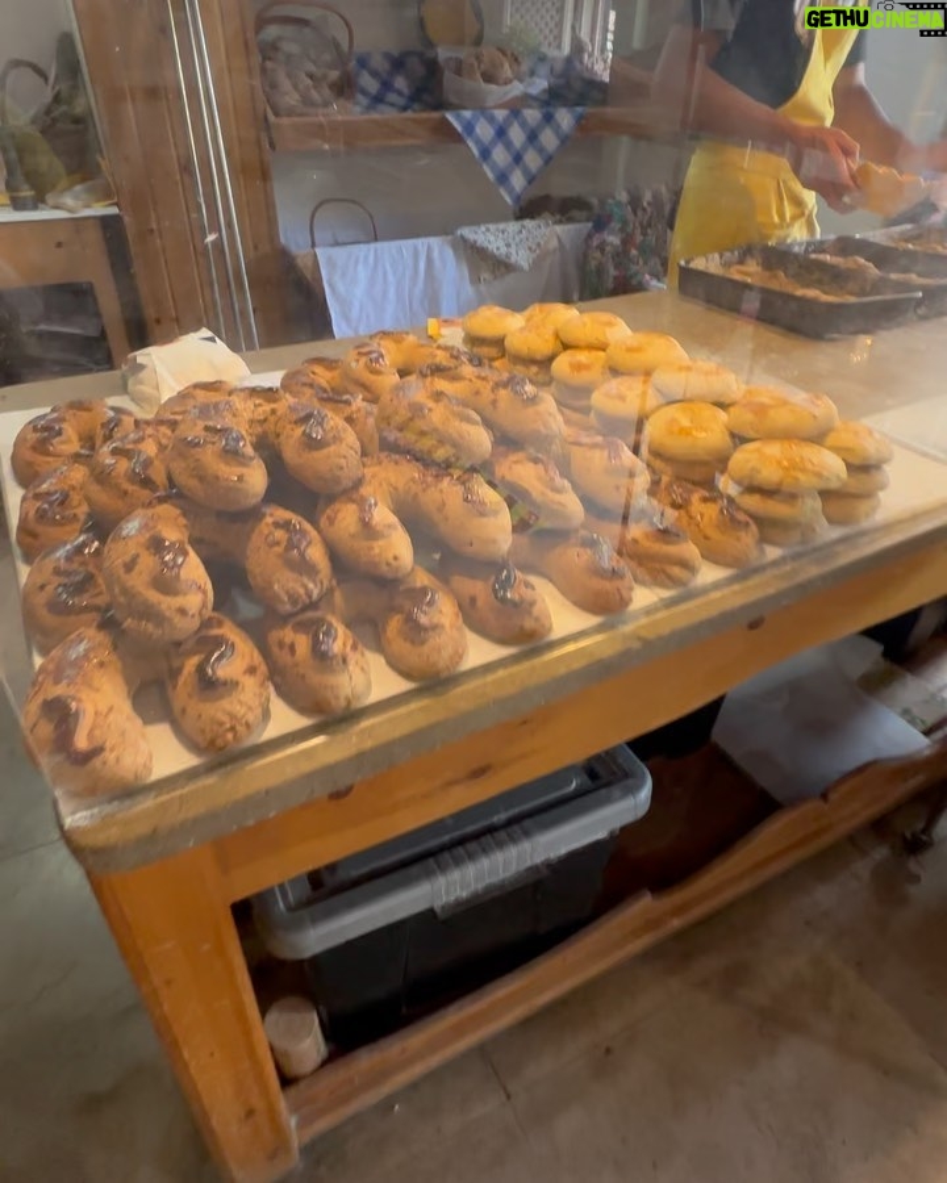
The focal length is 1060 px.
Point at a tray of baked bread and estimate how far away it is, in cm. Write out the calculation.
Location: (800, 291)
Endpoints: (681, 272), (916, 312)
Size in the image = √((916 − 681)² + (312 − 272)²) = 238 px
Physical size ≈ 44.7 cm
Depth = focal length × physical size ÷ size in the image = 1060 × 44.7 ÷ 238 = 199.1 cm
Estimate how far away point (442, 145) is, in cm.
277.9
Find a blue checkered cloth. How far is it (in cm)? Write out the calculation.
Location: (516, 142)
Endpoints: (470, 149), (582, 120)
Size in the image = √((582 − 470)² + (149 − 120)²) = 116 px
Physical size ≈ 30.5 cm
Depth = focal length × physical size ÷ size in the image = 1060 × 30.5 ÷ 116 = 278.7 cm
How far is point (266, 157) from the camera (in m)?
2.62
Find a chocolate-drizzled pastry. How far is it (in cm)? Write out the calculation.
Location: (86, 718)
Endpoints: (71, 635), (100, 795)
Size in the image = √((100 − 71)² + (795 − 635)²) = 163 px
Physical size ≈ 15.5 cm
Depth = focal length × physical size ÷ size in the image = 1060 × 15.5 ÷ 163 = 100.8 cm
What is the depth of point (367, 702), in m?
1.10
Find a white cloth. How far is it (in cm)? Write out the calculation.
Location: (437, 280)
Endpoints: (326, 291), (579, 267)
Size in the image = √((579 − 326)² + (291 − 267)²) = 254 px
Physical size ≈ 67.9 cm
Depth = focal length × physical size ÷ size in the image = 1060 × 67.9 ÷ 254 = 283.4 cm
